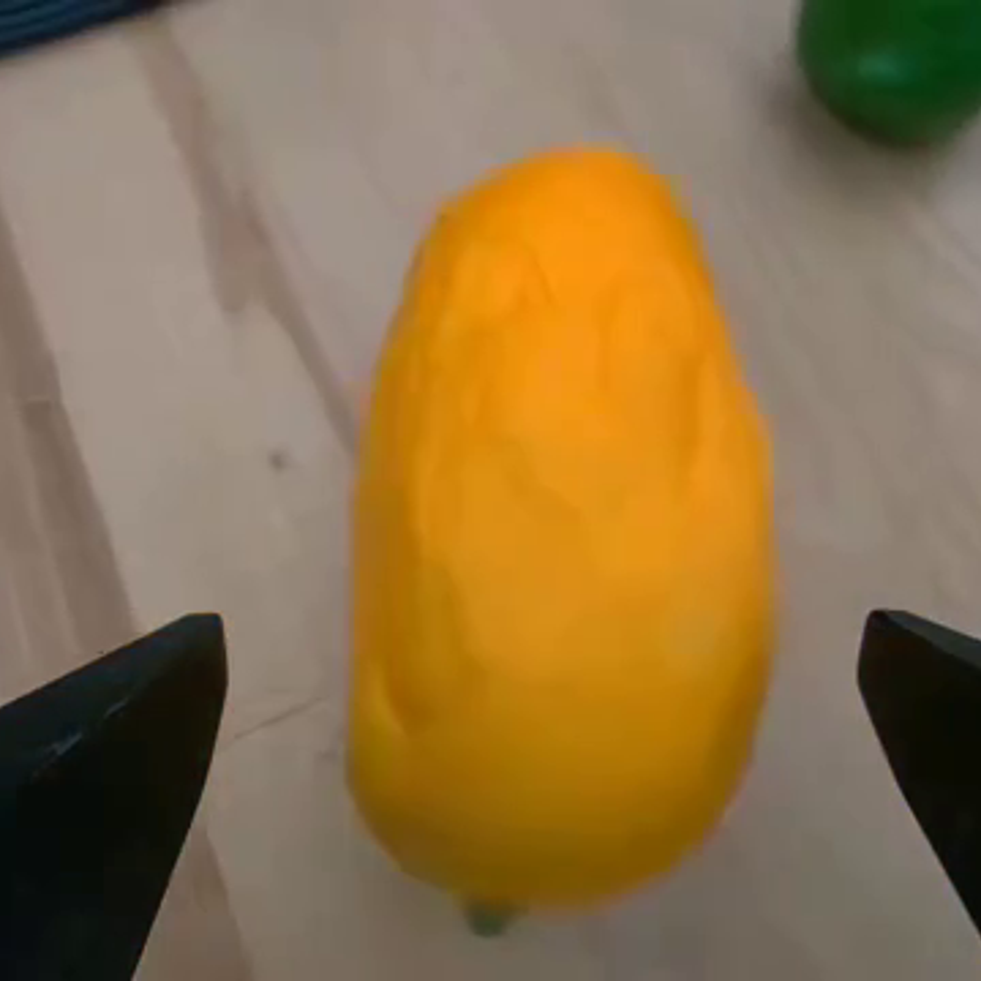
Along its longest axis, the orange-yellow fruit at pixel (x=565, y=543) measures 0.100 m.
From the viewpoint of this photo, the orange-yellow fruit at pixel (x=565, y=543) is 0.098 m away.
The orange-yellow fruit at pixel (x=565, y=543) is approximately 0.051 m in width.
